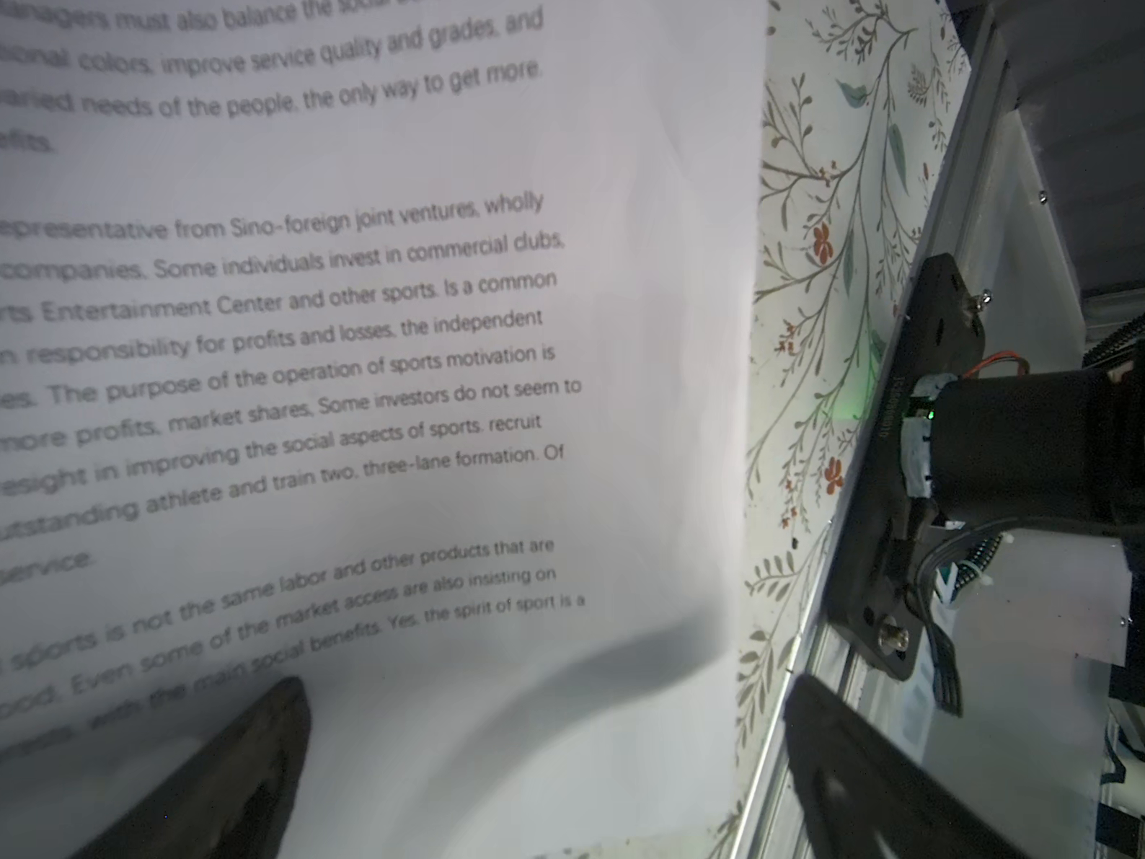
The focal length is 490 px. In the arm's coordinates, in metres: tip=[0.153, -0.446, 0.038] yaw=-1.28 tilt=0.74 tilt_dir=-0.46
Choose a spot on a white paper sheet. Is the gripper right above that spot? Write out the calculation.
White paper sheet: pixel (301, 310)
Going straight down, the gripper lands at: (474, 653)
Error right in the image ≈ -0.040 m
Error up in the image ≈ 0.073 m
Image right, in the arm's axes = (cos(yaw), sin(yaw)) = (cos(-1.28), sin(-1.28)) = (0.287, -0.958)
Image up, in the arm's axes = (-sin(yaw), cos(yaw)) = (0.958, 0.287)
Move = error right × image right + error up × image up = -0.040 × (0.287, -0.958) + 0.073 × (0.958, 0.287) = (0.058, 0.059) m
New position = tip + move = (0.153, -0.446) + (0.058, 0.059) = (0.211, -0.387) m
Distance to move = √(0.058² + 0.059²) = 0.083 m
Lined up (within 0.02 m)? 0.083 ≥ 0.02, so no
